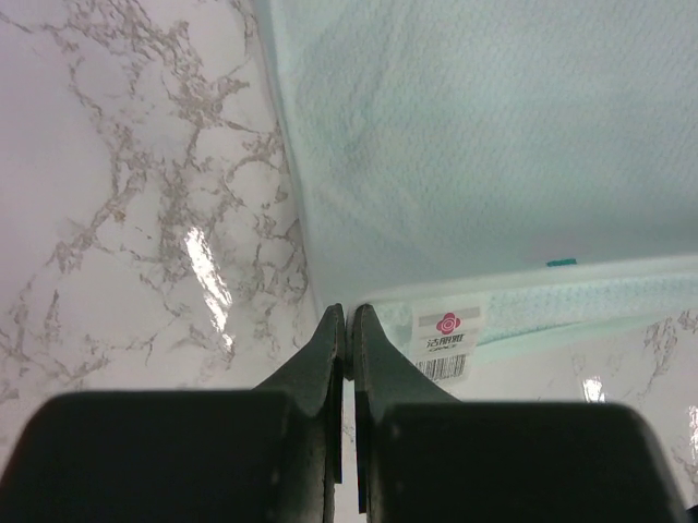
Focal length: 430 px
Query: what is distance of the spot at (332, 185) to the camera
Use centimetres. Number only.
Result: 20.3
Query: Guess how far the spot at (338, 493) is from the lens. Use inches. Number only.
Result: 2.8
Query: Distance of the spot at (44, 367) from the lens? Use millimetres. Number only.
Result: 199
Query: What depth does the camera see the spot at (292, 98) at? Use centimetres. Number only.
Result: 19.7
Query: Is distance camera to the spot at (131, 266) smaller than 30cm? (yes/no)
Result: yes
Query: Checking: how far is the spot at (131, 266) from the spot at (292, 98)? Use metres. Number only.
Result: 0.108
